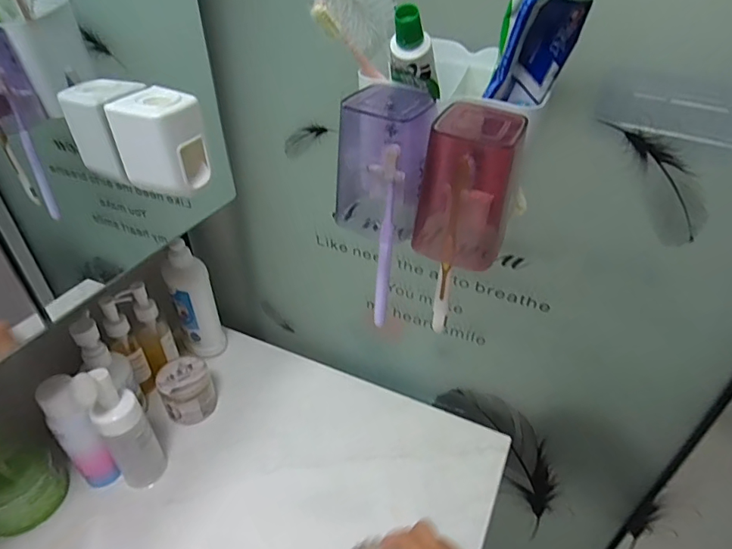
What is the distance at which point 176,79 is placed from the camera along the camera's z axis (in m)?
0.606

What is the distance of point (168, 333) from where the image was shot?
679mm

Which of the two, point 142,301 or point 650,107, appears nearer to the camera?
point 650,107

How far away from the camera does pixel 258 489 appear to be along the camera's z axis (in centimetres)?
58.7

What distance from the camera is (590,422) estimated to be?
0.594 meters

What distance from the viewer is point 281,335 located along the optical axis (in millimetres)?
758

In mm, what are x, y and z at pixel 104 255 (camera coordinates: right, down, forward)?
(-478, -35, 880)

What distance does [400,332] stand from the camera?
0.655 metres

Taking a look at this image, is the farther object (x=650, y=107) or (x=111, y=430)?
(x=111, y=430)

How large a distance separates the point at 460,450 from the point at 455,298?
202mm

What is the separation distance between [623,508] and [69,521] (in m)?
0.719

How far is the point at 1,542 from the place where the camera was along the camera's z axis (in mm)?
535

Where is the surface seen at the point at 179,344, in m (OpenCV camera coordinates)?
(-0.283, 0.106, 0.729)

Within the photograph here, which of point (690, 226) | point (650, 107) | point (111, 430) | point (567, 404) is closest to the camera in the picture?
point (650, 107)

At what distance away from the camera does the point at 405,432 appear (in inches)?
24.44

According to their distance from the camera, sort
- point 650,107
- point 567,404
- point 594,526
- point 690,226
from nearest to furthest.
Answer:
point 650,107
point 690,226
point 567,404
point 594,526

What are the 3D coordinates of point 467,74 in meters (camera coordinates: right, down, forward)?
(0.087, -0.170, 0.401)

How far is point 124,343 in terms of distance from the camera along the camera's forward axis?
63.9 centimetres

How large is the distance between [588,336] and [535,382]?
0.314 feet

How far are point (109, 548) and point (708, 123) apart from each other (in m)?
0.734

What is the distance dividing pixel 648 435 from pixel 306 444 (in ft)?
1.406

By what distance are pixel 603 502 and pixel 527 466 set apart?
11.8 cm
